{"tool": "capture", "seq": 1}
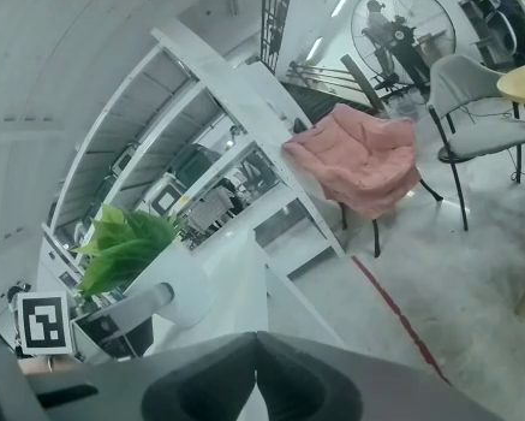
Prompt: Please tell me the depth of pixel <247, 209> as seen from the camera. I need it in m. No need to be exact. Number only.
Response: 1.6

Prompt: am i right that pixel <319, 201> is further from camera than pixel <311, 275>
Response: yep

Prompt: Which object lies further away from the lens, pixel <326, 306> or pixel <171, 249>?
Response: pixel <326, 306>

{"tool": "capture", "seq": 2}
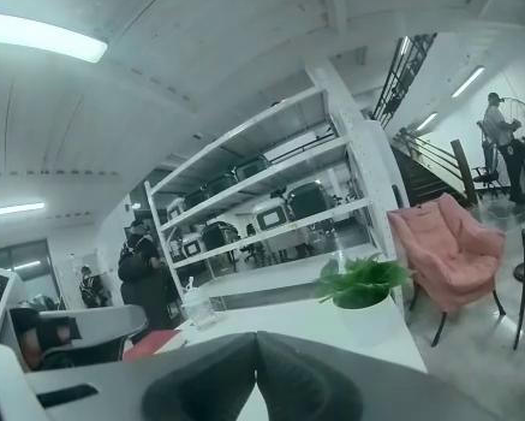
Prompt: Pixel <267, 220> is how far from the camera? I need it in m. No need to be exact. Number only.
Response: 1.5

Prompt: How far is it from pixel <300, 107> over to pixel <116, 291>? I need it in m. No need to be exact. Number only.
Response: 4.6

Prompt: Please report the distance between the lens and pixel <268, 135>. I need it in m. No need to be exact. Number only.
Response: 1.6

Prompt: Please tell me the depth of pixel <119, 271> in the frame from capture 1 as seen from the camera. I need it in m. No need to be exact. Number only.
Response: 0.2

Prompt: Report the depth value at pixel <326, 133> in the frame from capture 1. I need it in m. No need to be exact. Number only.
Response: 1.4

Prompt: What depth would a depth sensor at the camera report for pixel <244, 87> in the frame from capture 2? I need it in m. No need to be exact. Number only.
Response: 2.0

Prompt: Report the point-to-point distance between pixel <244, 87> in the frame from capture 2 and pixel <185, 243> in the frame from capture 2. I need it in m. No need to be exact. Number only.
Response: 1.9

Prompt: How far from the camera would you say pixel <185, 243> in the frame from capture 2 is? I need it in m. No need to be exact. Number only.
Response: 1.8

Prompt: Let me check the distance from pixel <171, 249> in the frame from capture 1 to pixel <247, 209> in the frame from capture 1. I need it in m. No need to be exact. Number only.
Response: 1.4

